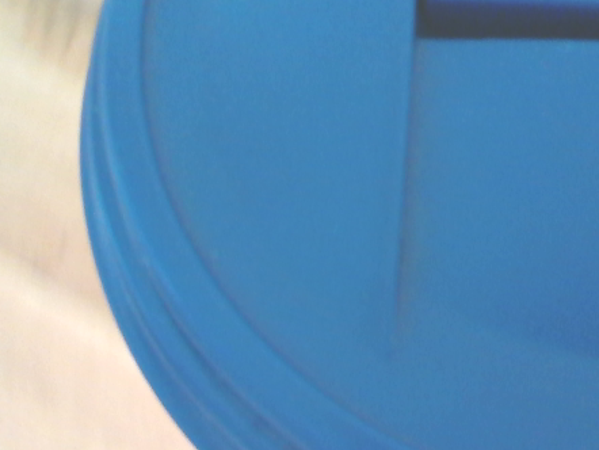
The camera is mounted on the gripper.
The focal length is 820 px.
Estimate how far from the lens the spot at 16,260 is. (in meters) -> About 0.406 m.
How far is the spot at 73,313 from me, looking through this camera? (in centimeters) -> About 39.7 cm.
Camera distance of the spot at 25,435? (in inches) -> About 15.0 in.
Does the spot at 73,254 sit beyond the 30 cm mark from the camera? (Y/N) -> Y.
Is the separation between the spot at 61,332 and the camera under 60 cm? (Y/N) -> Y.
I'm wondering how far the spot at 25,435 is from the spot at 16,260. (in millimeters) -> About 83 mm.
